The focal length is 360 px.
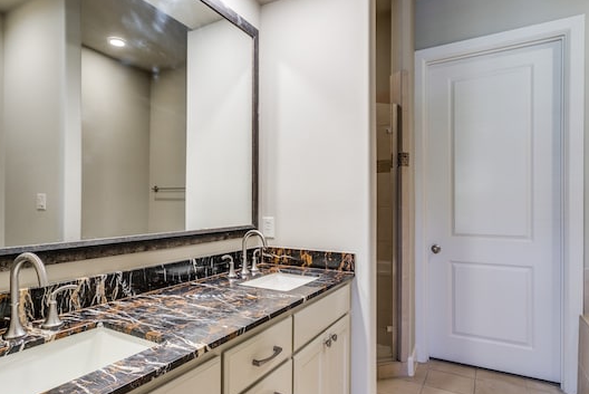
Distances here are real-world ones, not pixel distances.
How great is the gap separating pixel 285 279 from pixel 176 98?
39.1 inches

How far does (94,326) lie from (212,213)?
85 centimetres

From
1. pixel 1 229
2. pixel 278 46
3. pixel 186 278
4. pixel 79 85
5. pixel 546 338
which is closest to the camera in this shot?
pixel 1 229

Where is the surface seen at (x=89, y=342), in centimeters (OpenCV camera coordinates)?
(-57, 40, 97)

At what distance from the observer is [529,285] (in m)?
2.53

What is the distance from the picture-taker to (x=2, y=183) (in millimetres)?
996

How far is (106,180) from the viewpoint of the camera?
130 cm

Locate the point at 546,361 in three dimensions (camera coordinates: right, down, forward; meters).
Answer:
(1.66, 1.08, 2.49)

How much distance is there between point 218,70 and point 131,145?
0.68 m

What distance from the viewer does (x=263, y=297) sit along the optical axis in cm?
133

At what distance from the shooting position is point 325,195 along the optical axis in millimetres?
1894

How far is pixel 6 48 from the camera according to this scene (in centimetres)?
99

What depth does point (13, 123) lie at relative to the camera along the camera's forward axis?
102 centimetres

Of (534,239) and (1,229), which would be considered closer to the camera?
(1,229)

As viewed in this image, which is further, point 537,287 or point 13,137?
point 537,287

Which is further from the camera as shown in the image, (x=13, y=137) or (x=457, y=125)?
(x=457, y=125)

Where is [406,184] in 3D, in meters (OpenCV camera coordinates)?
(0.79, -0.09, 2.62)

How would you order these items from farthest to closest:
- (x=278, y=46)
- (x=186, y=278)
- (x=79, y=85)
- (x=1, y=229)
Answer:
(x=278, y=46), (x=186, y=278), (x=79, y=85), (x=1, y=229)

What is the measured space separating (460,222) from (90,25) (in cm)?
256

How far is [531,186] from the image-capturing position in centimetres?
252

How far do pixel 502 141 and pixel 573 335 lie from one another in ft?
4.25

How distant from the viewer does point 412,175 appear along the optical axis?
8.91ft

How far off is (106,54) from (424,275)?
8.16ft
